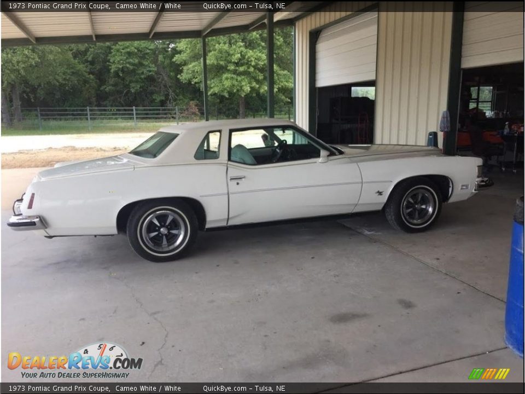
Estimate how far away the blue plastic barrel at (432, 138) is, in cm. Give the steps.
Opposite edges: (432, 131), (432, 146)
Physical size ≈ 32.7 cm
Size in pixels = 146 − 131 = 15 px
Focal length ≈ 430 px
Depth = focal length × physical size ÷ size in pixels = 430 × 32.7 ÷ 15 = 937.4 cm
